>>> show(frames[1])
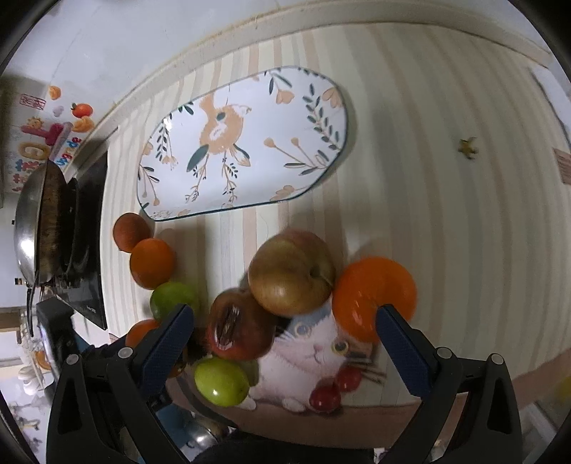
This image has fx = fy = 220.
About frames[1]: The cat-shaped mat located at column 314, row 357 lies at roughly 19 cm from the camera.
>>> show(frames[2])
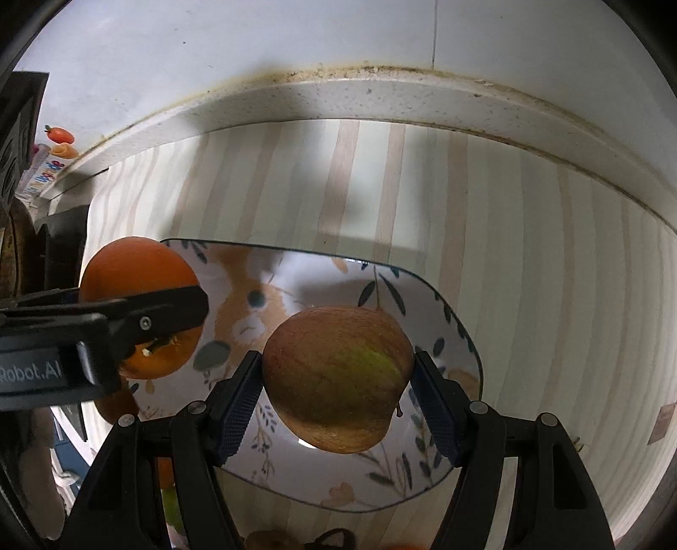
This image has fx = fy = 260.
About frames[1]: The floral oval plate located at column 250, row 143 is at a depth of 22 cm.
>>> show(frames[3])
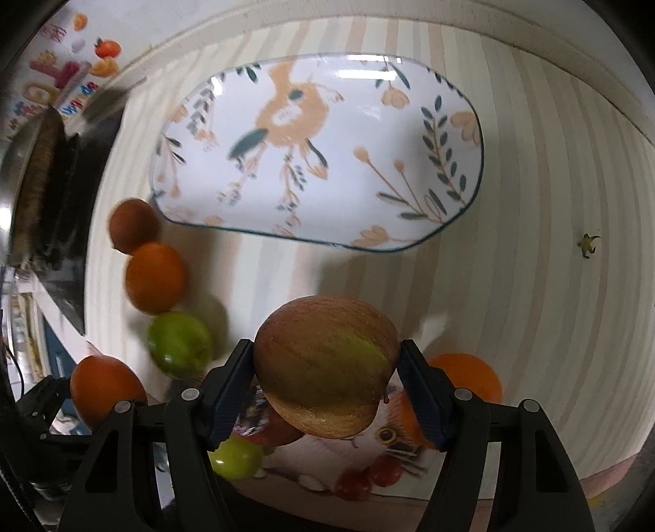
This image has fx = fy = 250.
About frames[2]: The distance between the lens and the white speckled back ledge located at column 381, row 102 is 15 cm.
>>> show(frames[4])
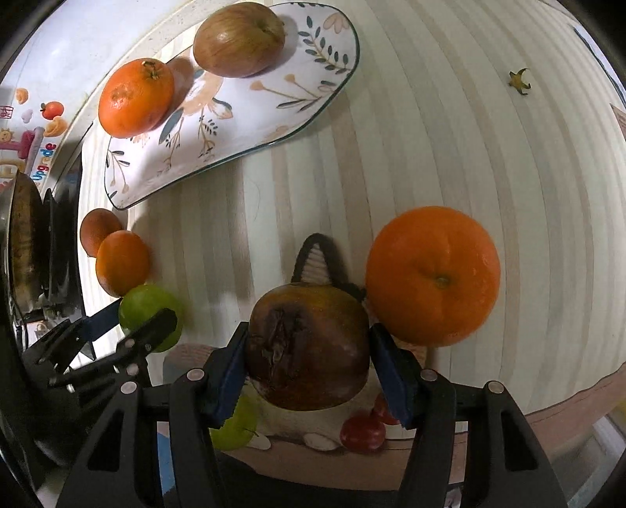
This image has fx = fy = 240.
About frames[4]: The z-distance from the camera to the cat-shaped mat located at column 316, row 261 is 15 cm.
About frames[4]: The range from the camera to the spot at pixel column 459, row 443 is 12 cm.
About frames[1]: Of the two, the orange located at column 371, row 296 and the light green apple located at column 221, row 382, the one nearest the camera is the orange.
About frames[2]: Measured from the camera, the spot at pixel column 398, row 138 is 16 cm away.
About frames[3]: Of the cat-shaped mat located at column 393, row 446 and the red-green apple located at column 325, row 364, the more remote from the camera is the cat-shaped mat.
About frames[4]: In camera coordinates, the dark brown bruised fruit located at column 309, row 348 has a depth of 8 cm.
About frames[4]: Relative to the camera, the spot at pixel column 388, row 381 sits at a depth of 8 cm.
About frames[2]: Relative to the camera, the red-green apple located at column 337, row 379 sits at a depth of 9 cm.
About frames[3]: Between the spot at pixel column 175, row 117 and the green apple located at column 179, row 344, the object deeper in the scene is the spot at pixel column 175, row 117.
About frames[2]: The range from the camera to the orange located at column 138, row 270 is 10 cm.
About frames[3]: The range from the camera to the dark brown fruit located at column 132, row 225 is 18 cm.
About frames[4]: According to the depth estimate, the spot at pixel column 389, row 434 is 14 cm from the camera.
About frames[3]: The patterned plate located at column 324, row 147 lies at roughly 17 cm from the camera.
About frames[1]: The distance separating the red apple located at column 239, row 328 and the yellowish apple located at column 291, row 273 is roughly 6 cm.
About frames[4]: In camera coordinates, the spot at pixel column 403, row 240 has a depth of 9 cm.
